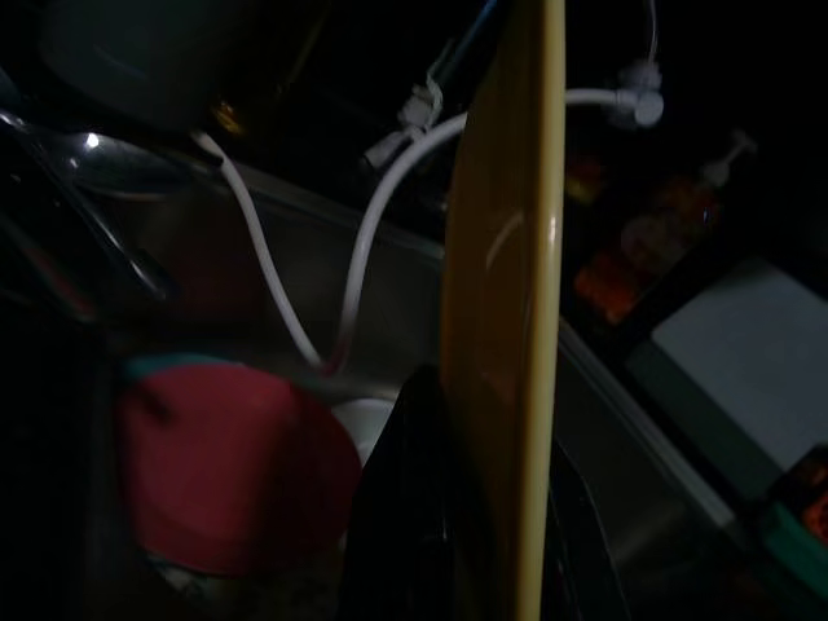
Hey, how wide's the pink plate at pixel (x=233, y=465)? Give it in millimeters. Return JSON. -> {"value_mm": 191}
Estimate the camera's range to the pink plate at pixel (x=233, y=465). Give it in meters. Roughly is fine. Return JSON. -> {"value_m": 0.43}
